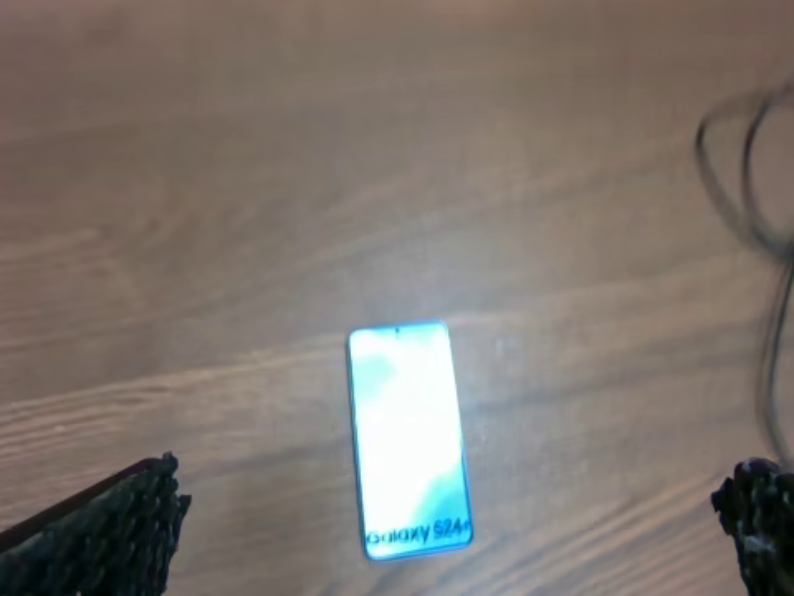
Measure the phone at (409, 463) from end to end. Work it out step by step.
Physical span ≈ 16.2 cm
Edge pixels: (395, 324), (419, 553)
Span in the image = √((419 − 395)² + (553 − 324)²) = 230 px
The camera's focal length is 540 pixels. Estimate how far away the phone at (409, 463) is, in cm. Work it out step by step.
Depth = focal length × physical span / span in the image = 540 × 16.2 / 230 = 38.0 cm
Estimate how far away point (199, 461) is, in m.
0.37
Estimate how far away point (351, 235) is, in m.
0.43
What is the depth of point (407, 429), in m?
0.39
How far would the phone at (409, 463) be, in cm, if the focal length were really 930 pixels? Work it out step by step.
Depth = focal length × physical span / span in the image = 930 × 16.2 / 230 = 65.5 cm
